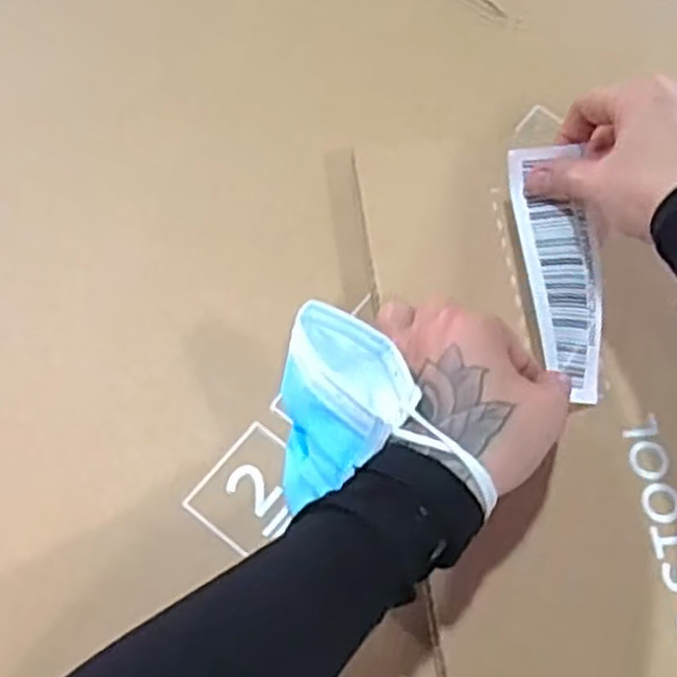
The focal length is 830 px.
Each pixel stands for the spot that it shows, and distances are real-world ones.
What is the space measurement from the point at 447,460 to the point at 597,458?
0.140 m

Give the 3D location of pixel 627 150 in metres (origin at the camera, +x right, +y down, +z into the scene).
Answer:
(0.140, -0.091, 0.407)

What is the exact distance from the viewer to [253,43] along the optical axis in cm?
58.0

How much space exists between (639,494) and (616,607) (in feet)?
0.203

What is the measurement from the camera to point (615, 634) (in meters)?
0.404

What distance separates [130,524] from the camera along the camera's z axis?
445 millimetres

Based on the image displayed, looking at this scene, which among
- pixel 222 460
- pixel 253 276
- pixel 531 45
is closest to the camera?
pixel 222 460

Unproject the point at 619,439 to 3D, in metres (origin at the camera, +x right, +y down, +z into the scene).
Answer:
(0.152, 0.055, 0.450)

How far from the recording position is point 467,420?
0.350 metres

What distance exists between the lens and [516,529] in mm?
425

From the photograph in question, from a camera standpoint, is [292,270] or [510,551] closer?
[510,551]

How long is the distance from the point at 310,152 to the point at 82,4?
0.631 feet

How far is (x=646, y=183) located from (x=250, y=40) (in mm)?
307

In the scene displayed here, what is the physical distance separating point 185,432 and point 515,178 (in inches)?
9.35

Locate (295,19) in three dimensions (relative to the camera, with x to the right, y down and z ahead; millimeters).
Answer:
(-30, -223, 587)

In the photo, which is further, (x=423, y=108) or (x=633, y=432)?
(x=423, y=108)

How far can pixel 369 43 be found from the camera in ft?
1.900

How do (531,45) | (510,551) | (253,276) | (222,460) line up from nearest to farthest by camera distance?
(510,551), (222,460), (253,276), (531,45)

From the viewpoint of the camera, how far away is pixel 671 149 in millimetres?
396

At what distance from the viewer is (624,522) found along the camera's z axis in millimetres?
428

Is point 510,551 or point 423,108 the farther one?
point 423,108

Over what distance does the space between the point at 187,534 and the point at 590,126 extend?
12.38 inches

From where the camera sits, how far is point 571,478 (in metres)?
0.437
